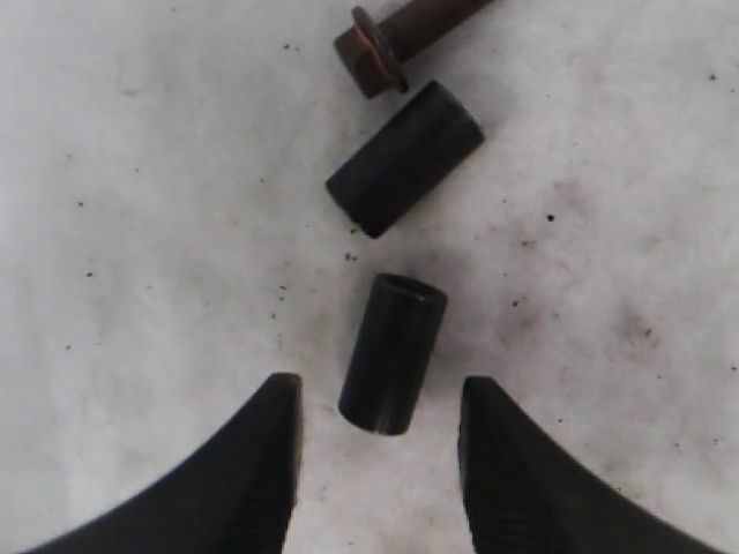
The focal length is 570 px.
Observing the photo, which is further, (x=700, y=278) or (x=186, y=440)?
(x=186, y=440)

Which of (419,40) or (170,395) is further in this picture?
(170,395)

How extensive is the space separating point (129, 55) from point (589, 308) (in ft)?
0.42

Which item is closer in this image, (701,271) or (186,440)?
(701,271)

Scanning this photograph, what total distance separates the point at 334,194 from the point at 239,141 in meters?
0.03

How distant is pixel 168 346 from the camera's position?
5.90 inches

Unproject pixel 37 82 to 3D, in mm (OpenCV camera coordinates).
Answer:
(-83, -42, 144)

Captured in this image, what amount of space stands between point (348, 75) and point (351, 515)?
0.367ft

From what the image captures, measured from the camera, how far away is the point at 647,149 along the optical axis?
5.12 inches

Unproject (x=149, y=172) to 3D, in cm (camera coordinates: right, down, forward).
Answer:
(-5.5, -2.0, 14.4)

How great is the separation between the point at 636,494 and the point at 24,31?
0.620 ft

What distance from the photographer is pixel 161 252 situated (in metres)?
0.15

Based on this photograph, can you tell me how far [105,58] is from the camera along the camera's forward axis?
0.14 m

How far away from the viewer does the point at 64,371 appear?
0.15 metres

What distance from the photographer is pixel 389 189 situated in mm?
123

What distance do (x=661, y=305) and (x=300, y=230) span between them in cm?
8.7

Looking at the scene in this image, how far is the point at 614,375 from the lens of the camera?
138 millimetres

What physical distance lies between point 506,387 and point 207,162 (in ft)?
0.30

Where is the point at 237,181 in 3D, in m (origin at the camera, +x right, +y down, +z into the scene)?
(-0.033, -0.018, 0.142)

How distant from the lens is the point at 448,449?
14.5 cm

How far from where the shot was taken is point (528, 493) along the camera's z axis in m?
0.07
